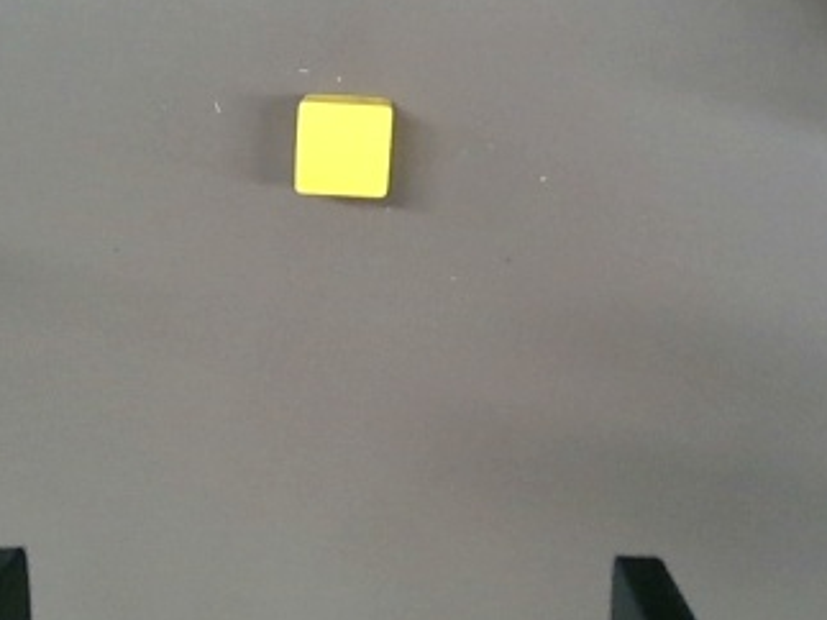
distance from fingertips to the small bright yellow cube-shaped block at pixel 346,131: 37.4 cm
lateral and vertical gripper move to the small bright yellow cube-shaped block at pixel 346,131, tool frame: 1.1 cm to the left, 6.3 cm up
